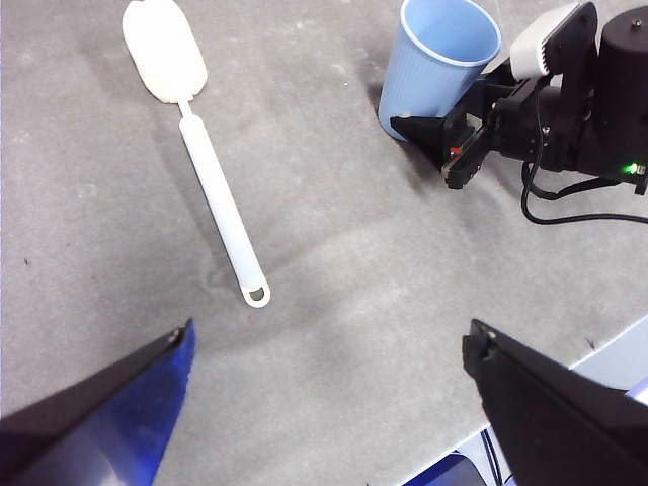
What is the remaining forward travel for the fingers to reach the cup?
A) 32.9 cm B) 18.6 cm

A) 32.9 cm

Relative to the gripper, how far over to the left or right is the cup?
A) 9.8 cm to the right B) 9.8 cm to the left

A) 9.8 cm to the right

